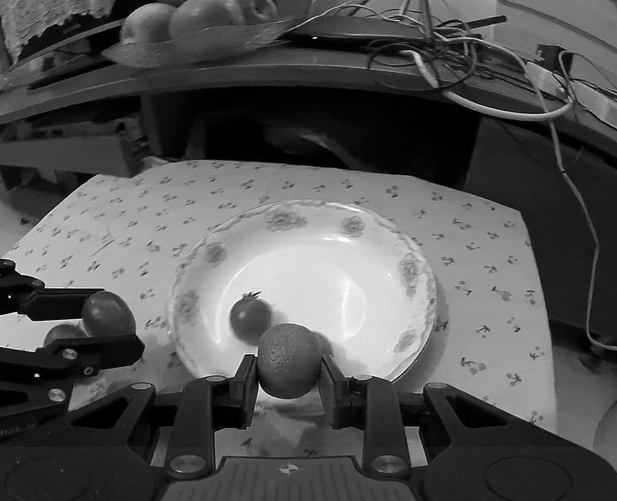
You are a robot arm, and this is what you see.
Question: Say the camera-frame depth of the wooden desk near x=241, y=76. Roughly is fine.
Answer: Approx. 13 inches

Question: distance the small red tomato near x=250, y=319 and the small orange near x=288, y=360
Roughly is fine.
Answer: Approx. 4 inches

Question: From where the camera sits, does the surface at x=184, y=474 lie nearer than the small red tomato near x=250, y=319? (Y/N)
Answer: Y

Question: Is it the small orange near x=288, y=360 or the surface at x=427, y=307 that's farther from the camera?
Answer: The surface at x=427, y=307

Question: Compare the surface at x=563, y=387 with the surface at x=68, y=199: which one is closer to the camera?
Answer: The surface at x=68, y=199

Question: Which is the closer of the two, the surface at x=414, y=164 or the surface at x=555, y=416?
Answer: The surface at x=555, y=416

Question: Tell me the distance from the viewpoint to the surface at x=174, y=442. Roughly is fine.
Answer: Approx. 2 inches

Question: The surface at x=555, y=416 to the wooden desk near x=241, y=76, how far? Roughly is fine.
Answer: Approx. 16 inches

